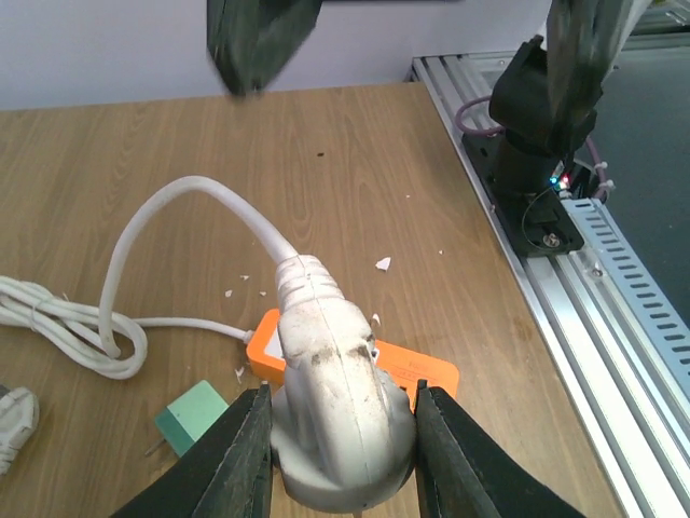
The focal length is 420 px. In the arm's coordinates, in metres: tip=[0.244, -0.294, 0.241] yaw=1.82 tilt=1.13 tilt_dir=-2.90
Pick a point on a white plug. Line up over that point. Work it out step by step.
White plug: at (343, 432)
Spot straight below the gripper: (346, 415)
Gap right in the picture: about 0.000 m
Gap up in the picture: about -0.008 m
Picture right, in the arm's axes = (cos(yaw), sin(yaw)) = (cos(1.82), sin(1.82)) = (-0.247, 0.969)
Picture up, in the arm's axes = (-sin(yaw), cos(yaw)) = (-0.969, -0.247)
Move = gap right * picture right + gap up * picture up = 0.000 * (-0.247, 0.969) + (-0.008) * (-0.969, -0.247) = (0.008, 0.002) m
Target = tip + move = (0.244, -0.294) + (0.008, 0.002) = (0.252, -0.292) m
Distance to move = sqrt(0.008^2 + 0.002^2) = 0.008 m
Lined up already (within 0.02 m)? 0.008 < 0.02, so yes
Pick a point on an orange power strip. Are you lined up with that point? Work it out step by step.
Orange power strip: at (408, 366)
Spot straight below the gripper: (346, 415)
Gap right in the picture: about 0.047 m
Gap up in the picture: about 0.107 m
Picture right, in the arm's axes = (cos(yaw), sin(yaw)) = (cos(1.82), sin(1.82)) = (-0.247, 0.969)
Picture up, in the arm's axes = (-sin(yaw), cos(yaw)) = (-0.969, -0.247)
Move = gap right * picture right + gap up * picture up = 0.047 * (-0.247, 0.969) + 0.107 * (-0.969, -0.247) = (-0.115, 0.019) m
Target = tip + move = (0.244, -0.294) + (-0.115, 0.019) = (0.129, -0.275) m
Distance to move = sqrt((-0.115)^2 + 0.019^2) = 0.117 m
Lined up (within 0.02 m)? 0.117 >= 0.02, so no
